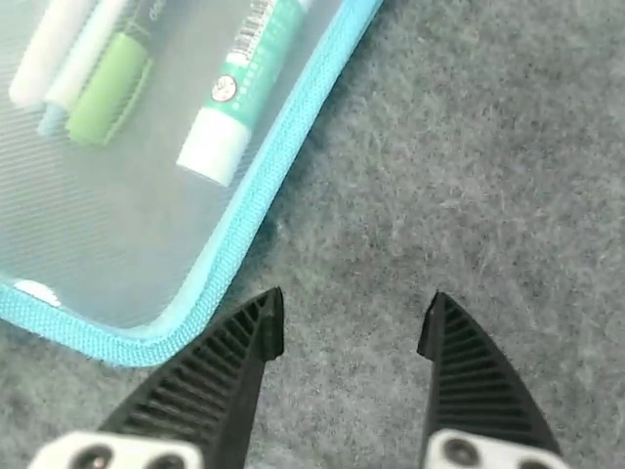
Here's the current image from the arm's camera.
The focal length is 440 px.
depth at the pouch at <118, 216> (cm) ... 16.4
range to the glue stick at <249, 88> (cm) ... 17.0
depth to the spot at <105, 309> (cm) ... 16.3
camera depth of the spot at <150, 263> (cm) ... 16.5
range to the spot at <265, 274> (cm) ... 17.0
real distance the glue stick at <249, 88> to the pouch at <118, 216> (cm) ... 6.9
